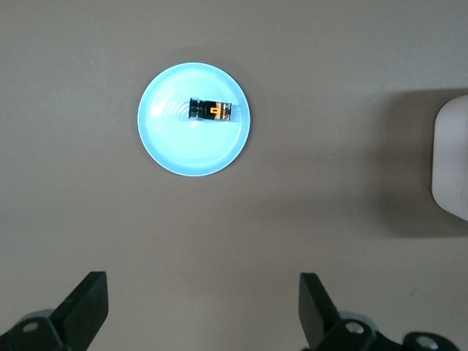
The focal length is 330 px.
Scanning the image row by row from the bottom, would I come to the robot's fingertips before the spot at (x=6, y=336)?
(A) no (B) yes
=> A
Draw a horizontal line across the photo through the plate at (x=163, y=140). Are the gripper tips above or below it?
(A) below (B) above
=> A
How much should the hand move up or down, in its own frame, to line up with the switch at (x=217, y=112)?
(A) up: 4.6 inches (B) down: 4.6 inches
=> A
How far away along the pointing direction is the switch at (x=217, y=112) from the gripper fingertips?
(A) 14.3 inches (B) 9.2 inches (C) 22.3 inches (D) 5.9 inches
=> A
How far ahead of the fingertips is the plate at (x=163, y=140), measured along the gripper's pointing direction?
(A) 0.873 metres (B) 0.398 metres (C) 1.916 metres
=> B
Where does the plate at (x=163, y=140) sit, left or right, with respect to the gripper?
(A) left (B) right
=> A
